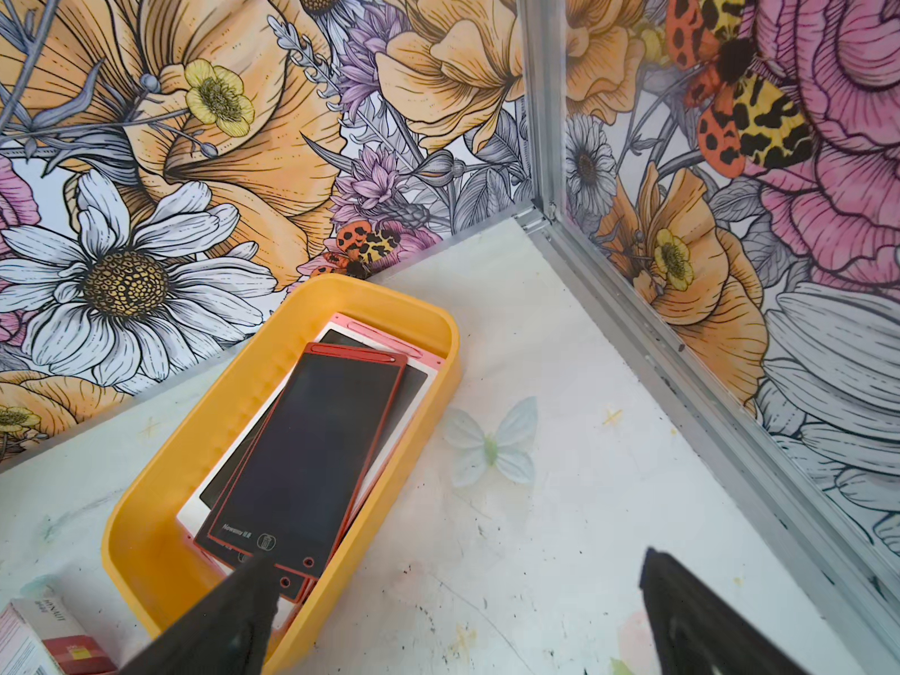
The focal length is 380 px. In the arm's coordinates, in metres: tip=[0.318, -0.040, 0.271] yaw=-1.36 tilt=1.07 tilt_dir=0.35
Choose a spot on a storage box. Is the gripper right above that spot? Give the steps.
Storage box: pixel (160, 570)
Going straight down, the gripper lands at: (541, 607)
Gap right in the image ≈ -0.364 m
Gap up in the image ≈ 0.029 m
Image right, in the arm's axes = (cos(yaw), sin(yaw)) = (cos(-1.36), sin(-1.36)) = (0.209, -0.978)
Image up, in the arm's axes = (-sin(yaw), cos(yaw)) = (0.978, 0.209)
Move = gap right × image right + gap up × image up = -0.364 × (0.209, -0.978) + 0.029 × (0.978, 0.209) = (-0.048, 0.362) m
New position = tip + move = (0.318, -0.040) + (-0.048, 0.362) = (0.270, 0.322) m
Distance to move = √((-0.048)² + 0.362²) = 0.365 m
Lined up (within 0.02 m)? 0.365 ≥ 0.02, so no
